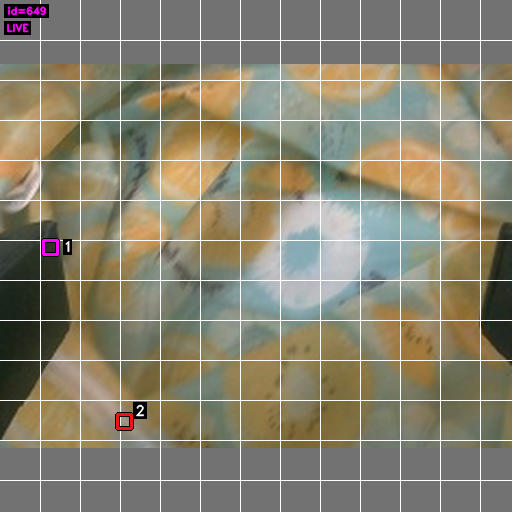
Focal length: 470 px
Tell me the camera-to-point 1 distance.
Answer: 3.5in or so.
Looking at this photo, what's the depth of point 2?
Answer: That's 4.5in.
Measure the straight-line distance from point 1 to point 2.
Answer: ~1.9in
